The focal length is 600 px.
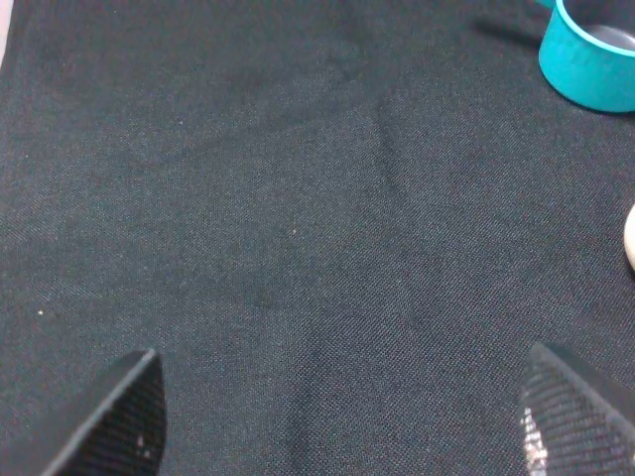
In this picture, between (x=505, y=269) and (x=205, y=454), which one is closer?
(x=205, y=454)

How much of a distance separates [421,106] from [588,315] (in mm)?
198

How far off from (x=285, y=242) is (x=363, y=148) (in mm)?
100

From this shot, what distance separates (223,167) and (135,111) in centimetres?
9.1

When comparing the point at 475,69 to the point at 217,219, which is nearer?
the point at 217,219

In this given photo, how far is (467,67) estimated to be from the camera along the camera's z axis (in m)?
0.49

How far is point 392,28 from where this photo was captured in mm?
521

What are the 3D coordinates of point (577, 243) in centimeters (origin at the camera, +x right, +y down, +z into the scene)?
(17.5, 0.6, 40.8)

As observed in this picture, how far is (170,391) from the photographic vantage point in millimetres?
355

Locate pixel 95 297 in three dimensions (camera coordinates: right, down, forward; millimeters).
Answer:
(-141, 40, 388)

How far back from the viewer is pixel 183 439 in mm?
341

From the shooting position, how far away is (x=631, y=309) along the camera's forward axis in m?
0.38

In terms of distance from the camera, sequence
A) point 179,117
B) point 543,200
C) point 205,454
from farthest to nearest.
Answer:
1. point 179,117
2. point 543,200
3. point 205,454

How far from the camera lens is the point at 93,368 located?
36.3cm

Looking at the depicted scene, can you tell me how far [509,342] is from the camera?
1.216 feet

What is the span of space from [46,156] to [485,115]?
331mm

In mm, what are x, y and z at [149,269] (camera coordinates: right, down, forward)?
(-110, 22, 398)

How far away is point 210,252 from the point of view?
1.328 ft

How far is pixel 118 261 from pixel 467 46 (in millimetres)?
330

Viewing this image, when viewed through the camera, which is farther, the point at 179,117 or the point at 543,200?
the point at 179,117

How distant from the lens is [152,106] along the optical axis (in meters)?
0.47

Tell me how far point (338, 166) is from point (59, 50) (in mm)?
261

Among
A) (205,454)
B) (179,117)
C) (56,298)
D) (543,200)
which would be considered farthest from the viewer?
(179,117)
